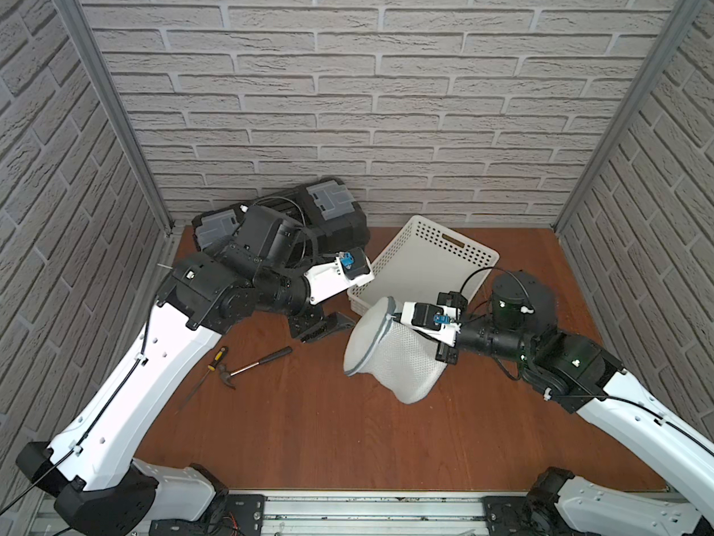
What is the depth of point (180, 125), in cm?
102.1
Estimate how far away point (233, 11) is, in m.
0.822
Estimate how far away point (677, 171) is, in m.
0.831
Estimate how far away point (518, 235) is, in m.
1.223
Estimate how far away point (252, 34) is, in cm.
85.4
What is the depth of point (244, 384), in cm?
92.5
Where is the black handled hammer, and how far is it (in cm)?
(224, 373), 92.5 cm
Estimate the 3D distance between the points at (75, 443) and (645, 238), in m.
1.094
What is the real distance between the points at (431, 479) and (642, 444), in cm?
44.9
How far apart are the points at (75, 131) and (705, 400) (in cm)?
133.1
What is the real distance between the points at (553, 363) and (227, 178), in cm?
93.7
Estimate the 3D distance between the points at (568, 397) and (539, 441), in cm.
44.1
